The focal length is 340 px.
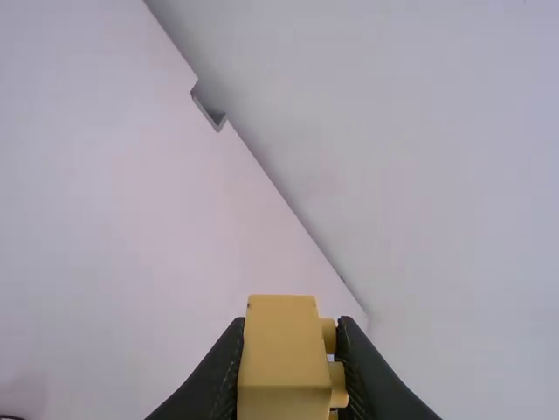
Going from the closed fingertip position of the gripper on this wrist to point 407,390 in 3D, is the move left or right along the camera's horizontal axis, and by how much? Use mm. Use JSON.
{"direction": "right", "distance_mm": 20}

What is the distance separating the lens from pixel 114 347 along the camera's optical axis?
325mm

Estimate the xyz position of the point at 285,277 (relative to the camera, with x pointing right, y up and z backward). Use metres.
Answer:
(-0.003, -0.114, -0.603)

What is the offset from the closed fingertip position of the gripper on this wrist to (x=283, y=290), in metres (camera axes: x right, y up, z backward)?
(-0.007, -0.101, -0.501)

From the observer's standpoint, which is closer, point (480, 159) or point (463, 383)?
point (480, 159)

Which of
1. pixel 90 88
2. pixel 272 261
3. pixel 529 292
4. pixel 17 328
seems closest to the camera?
pixel 17 328

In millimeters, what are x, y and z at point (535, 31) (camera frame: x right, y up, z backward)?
(234, 170, -318)

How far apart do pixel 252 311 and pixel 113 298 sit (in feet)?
0.955

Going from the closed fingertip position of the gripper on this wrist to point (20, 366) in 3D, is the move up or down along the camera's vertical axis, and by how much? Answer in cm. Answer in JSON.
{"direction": "down", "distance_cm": 8.3}

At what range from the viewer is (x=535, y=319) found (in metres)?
0.774

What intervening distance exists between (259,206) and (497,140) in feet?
1.110

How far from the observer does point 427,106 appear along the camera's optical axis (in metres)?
0.409

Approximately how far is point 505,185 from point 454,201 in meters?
0.073

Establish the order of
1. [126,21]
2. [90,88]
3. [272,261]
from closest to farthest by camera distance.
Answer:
1. [90,88]
2. [126,21]
3. [272,261]

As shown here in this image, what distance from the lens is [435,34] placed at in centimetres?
33.9

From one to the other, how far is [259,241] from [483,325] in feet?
2.234

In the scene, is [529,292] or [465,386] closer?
[529,292]

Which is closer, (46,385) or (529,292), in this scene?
(46,385)

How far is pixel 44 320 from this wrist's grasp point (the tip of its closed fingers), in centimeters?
27.1

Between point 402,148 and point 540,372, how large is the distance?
0.686 meters

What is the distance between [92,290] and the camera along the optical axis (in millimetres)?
308

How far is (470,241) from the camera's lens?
23.61 inches

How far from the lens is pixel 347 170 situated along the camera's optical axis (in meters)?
0.534

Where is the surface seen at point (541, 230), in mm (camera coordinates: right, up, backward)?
(400, -27, -531)

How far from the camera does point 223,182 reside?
0.469 metres

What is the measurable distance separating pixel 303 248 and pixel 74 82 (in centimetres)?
46.5

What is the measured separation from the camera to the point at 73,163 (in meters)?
0.297
